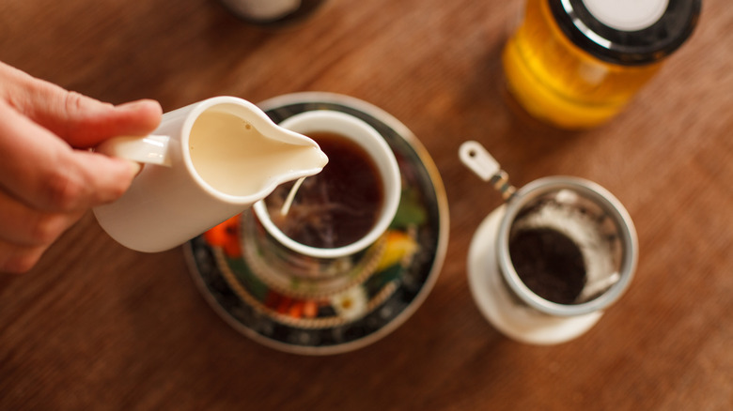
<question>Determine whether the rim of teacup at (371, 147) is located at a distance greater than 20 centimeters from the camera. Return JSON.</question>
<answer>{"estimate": true}</answer>
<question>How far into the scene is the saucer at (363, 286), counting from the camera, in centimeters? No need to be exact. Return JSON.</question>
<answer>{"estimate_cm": 46}</answer>
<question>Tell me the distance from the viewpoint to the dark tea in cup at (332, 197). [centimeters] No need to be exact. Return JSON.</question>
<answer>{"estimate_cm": 43}</answer>
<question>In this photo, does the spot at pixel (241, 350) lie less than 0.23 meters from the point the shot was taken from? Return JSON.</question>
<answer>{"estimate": false}</answer>
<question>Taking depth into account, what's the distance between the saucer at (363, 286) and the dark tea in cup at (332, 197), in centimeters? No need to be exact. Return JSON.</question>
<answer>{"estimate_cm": 6}</answer>
